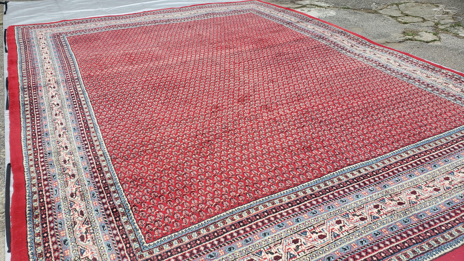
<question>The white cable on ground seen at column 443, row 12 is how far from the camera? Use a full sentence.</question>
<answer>The white cable on ground seen at column 443, row 12 has a depth from the camera of 13.4 feet.</answer>
